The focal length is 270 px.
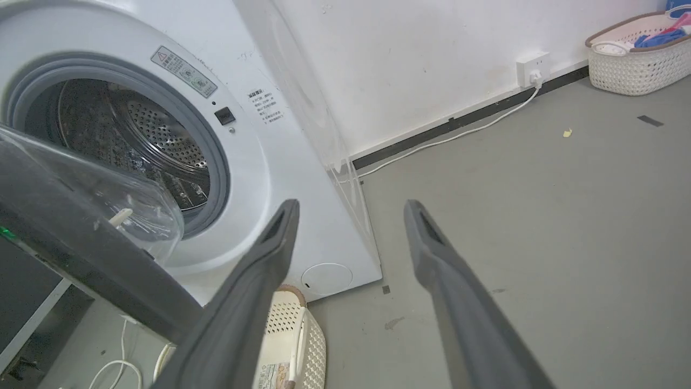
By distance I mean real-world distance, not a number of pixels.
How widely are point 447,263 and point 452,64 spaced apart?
3.120 feet

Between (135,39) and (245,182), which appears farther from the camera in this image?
(245,182)

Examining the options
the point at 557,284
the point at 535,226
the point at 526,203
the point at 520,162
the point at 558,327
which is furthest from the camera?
the point at 520,162

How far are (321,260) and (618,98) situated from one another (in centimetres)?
101.0

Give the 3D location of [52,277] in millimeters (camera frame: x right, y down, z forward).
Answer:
(-1116, 328, 954)

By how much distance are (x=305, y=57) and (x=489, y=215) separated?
69.7 centimetres

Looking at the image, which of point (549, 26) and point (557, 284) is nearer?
point (557, 284)

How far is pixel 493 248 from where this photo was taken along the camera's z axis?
23.08 inches

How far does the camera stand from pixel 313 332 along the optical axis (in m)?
0.487

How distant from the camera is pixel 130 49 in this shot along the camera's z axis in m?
0.328

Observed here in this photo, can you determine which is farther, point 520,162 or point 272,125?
point 520,162

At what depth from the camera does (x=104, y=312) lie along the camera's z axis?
102.3 cm

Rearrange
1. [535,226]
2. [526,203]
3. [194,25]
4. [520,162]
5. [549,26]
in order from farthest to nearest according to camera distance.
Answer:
1. [549,26]
2. [520,162]
3. [526,203]
4. [535,226]
5. [194,25]

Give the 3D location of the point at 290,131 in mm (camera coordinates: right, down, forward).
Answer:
(-77, -89, 385)

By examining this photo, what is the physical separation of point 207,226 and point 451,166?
713mm

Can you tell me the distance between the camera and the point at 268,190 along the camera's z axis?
0.452 meters

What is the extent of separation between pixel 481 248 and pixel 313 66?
0.709m

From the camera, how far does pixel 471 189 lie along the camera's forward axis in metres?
0.741

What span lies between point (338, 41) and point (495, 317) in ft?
2.912

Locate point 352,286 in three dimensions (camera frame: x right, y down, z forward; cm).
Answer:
(2.0, 21.7, 61.1)

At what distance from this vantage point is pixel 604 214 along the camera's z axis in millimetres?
536

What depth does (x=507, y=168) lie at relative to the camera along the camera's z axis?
2.441ft

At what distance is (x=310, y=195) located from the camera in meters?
0.453
